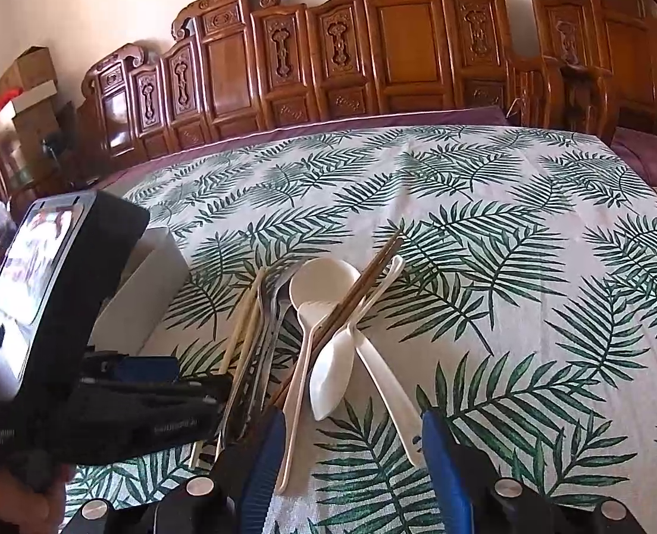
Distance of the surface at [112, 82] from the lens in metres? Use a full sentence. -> The surface at [112, 82] has a depth from the camera of 1.473 metres.
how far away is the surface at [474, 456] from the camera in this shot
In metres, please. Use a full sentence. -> The surface at [474, 456] appears at a camera distance of 0.080 metres.
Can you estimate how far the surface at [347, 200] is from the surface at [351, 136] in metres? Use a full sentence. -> The straight-line distance between the surface at [351, 136] and the surface at [347, 200] is 0.265 metres.
